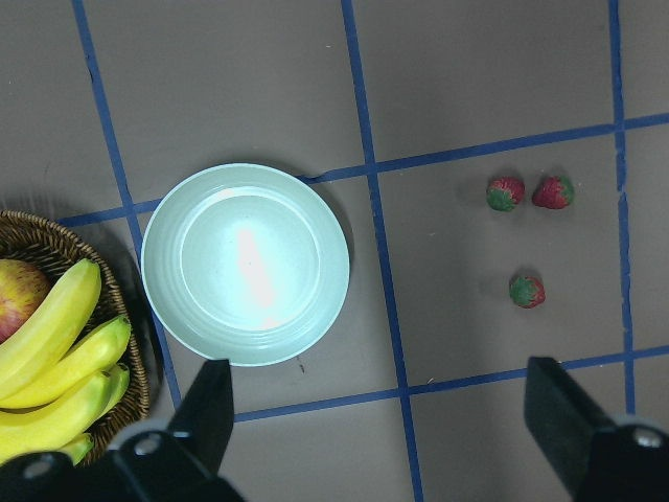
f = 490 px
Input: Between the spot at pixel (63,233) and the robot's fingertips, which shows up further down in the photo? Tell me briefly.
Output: In the photo, the robot's fingertips appear further down.
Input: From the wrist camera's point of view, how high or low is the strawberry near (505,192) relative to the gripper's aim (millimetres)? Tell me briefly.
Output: Go 30 millimetres up.
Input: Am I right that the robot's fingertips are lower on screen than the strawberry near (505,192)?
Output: Yes.
